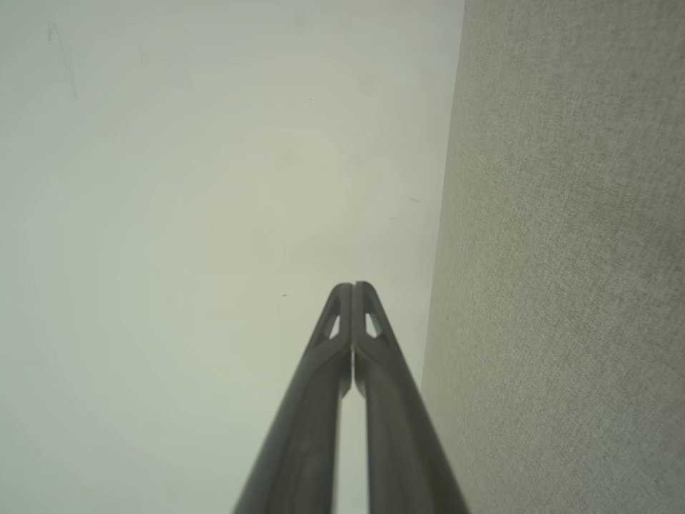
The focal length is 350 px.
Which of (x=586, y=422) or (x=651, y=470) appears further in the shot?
(x=586, y=422)

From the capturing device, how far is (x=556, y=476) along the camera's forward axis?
0.191 m

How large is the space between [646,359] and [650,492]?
0.059 metres

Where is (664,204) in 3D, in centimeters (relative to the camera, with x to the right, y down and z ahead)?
(12.8, -2.1, 13.0)

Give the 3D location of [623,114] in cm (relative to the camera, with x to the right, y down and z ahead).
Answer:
(12.5, -6.4, 15.0)

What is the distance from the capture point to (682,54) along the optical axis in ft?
0.401

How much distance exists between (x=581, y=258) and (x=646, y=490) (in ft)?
0.363

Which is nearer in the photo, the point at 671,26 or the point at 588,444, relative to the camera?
the point at 671,26

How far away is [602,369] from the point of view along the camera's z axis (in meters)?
0.159

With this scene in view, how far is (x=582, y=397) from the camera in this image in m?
0.172

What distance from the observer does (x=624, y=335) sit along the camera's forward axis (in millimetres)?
147

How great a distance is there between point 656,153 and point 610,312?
7.2cm

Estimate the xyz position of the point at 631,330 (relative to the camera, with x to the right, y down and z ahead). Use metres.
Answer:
(0.129, 0.032, 0.143)

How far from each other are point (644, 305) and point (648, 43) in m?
0.109

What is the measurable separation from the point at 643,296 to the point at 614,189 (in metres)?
0.051

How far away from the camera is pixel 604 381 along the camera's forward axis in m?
0.158

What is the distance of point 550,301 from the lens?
200mm

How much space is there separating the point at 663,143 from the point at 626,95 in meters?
0.032

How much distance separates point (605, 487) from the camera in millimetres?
155

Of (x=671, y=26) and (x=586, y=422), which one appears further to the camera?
(x=586, y=422)

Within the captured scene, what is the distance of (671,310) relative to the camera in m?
0.126
